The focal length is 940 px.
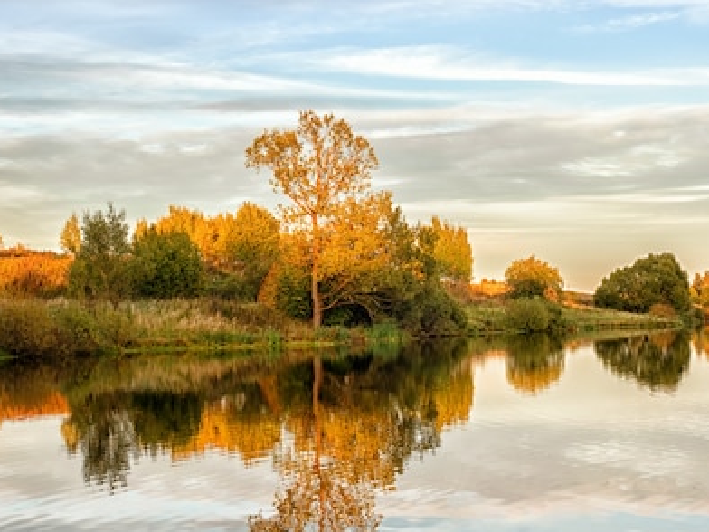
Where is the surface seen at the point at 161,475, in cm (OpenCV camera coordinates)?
(-251, 273, 1250)

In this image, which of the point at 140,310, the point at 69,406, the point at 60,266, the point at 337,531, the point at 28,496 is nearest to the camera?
the point at 337,531

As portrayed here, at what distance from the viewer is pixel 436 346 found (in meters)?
42.7

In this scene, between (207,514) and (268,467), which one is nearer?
(207,514)

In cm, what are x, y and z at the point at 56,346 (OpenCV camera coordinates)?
(-1059, 288, 3456)

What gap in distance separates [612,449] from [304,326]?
30.2 metres

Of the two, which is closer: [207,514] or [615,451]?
[207,514]

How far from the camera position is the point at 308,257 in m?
43.0

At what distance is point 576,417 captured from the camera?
17.3 m

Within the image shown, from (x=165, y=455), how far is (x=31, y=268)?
41.0 m

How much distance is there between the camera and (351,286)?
44851 mm

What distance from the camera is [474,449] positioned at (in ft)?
45.6

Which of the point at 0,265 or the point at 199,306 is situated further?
the point at 0,265

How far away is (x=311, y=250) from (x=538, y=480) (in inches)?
1247

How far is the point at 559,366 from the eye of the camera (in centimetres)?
3029

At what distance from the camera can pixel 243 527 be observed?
31.6 feet

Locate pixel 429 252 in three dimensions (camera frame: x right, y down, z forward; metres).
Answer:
(4.15, -0.75, 51.69)

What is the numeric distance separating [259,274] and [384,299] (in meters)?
6.39

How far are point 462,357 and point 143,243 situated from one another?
1922 centimetres

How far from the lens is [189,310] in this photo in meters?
41.1

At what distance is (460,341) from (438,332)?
295cm

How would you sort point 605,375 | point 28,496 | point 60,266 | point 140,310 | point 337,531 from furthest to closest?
1. point 60,266
2. point 140,310
3. point 605,375
4. point 28,496
5. point 337,531

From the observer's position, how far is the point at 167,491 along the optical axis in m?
11.5
